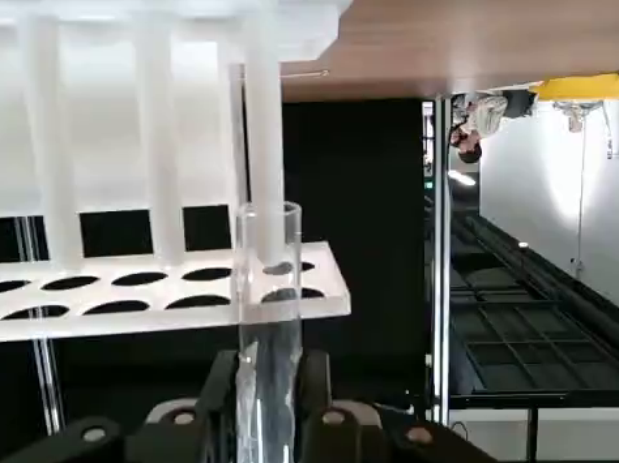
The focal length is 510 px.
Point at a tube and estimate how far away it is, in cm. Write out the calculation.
Location: (268, 284)
Opposite edges: (239, 361), (298, 361)
Size in the image = 298 - 239 = 59 px
Actual size: about 1.6 cm
Distance = focal length * actual size / size in the image = 510 * 1.6 / 59 = 13.8 cm
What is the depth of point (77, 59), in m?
0.171
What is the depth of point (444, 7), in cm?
16.9
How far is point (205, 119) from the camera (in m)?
0.175
